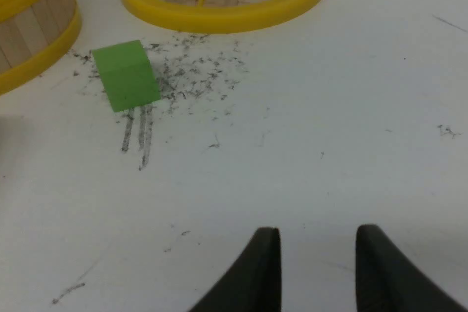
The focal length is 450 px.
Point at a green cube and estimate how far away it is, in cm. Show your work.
Position in the image: (126, 74)
Edges: (117, 44), (137, 106)
Apparent span = √((137 − 117)² + (106 − 44)²) = 65 px
Real span ≈ 4.5 cm
Depth = focal length × real span ÷ apparent span = 450 × 4.5 ÷ 65 = 31.2 cm
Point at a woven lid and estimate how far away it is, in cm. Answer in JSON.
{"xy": [220, 19], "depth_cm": 38.9}
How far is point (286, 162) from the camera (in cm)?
28.7
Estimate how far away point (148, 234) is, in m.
0.250
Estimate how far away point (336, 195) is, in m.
0.267
